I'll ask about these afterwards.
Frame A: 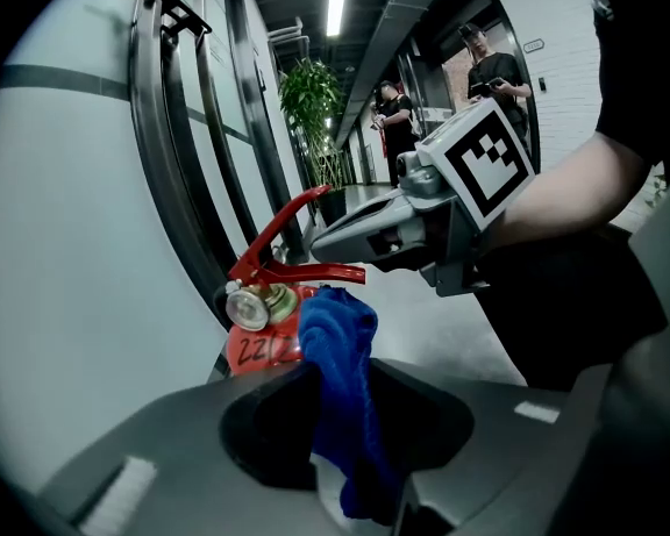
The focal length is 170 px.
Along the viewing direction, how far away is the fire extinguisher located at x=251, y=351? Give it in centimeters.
12.2

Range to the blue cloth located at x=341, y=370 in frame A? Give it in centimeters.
8.4

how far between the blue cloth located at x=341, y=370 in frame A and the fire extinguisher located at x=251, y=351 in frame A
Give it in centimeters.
7.9

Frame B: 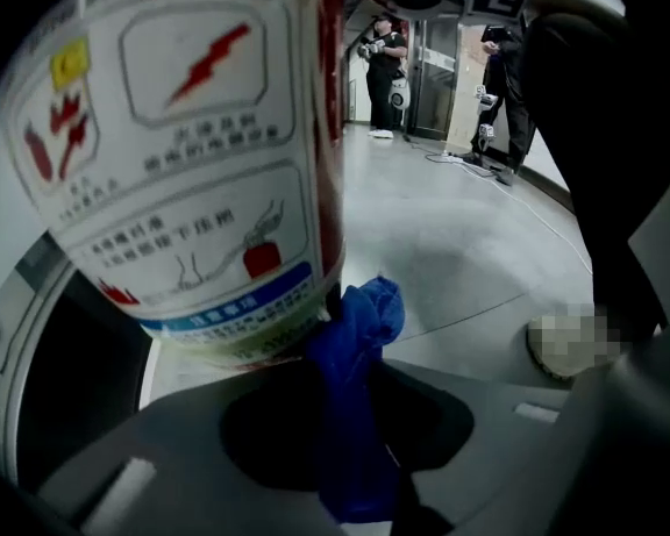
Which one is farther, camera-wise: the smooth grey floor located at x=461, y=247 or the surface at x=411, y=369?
smooth grey floor located at x=461, y=247

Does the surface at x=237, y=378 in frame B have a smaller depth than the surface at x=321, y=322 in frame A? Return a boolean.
True

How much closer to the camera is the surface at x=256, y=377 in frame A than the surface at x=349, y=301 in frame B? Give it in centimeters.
4.2

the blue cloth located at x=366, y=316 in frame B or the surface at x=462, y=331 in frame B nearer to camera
blue cloth located at x=366, y=316 in frame B

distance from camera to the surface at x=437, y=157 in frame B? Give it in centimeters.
106.0

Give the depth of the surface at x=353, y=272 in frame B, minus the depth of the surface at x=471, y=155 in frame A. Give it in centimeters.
22.3

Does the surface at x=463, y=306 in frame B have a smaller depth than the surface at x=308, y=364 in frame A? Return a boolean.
False

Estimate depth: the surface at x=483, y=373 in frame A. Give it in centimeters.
34.3

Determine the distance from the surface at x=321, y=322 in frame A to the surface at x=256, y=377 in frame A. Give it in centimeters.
4.7

